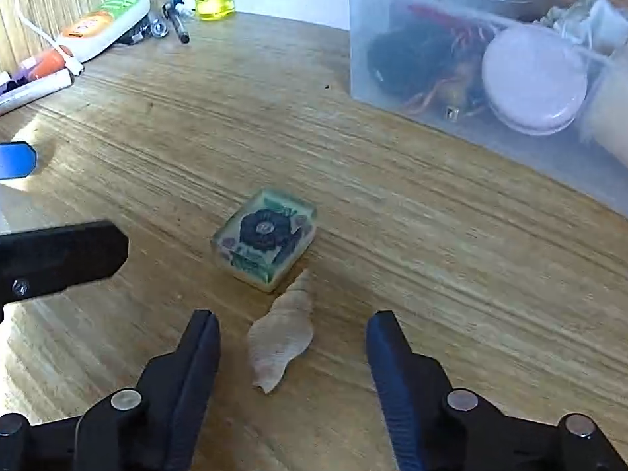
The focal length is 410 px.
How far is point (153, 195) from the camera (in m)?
0.181
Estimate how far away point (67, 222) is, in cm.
17.0
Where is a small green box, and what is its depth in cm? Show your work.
Position in the image: (266, 236)
Edge pixels: (234, 273), (295, 198)
Size in the image = √((295 − 234)² + (273 − 198)²) = 97 px
Actual size ≈ 3.7 cm
Depth = focal length × actual size / size in the image = 410 × 3.7 / 97 = 15.6 cm
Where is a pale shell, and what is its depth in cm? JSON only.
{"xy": [281, 336], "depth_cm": 11.9}
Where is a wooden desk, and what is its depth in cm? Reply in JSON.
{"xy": [495, 312], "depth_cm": 13.1}
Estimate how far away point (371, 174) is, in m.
0.187
